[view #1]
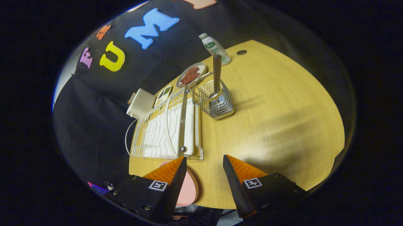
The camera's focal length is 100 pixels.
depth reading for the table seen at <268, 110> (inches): 8
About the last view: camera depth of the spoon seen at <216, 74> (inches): 6
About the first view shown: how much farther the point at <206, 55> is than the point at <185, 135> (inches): 9
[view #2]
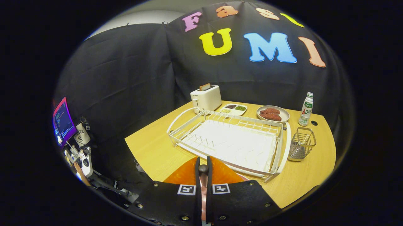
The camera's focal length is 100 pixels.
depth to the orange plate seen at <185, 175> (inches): 3
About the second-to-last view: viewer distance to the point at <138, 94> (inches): 23
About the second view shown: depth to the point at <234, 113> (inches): 23
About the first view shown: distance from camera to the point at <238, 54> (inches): 15
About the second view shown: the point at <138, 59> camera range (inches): 27
